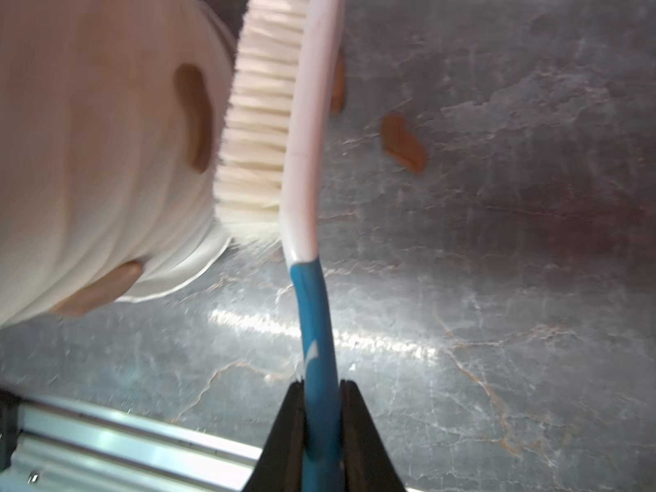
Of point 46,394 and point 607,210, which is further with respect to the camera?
point 46,394

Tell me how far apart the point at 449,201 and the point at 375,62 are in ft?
0.337

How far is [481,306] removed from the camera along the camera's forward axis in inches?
7.54

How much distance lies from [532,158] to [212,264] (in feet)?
0.774

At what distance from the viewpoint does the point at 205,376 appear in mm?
225

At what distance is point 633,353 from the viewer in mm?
181

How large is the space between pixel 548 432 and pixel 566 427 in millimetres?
11

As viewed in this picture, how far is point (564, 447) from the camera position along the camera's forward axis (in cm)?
19.1

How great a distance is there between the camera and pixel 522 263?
186mm

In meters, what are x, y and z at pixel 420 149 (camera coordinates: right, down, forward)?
(0.063, -0.062, 0.189)

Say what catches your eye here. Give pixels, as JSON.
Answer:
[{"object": "mud", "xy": [196, 115]}, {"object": "brush", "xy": [309, 127]}]

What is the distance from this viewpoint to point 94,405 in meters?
0.243

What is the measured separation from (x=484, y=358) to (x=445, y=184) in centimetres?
11.5

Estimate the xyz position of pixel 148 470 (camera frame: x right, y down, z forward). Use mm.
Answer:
(-159, 184, 239)

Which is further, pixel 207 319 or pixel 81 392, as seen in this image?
pixel 81 392

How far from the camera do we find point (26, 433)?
25.5 centimetres

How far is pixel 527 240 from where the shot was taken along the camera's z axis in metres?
0.185
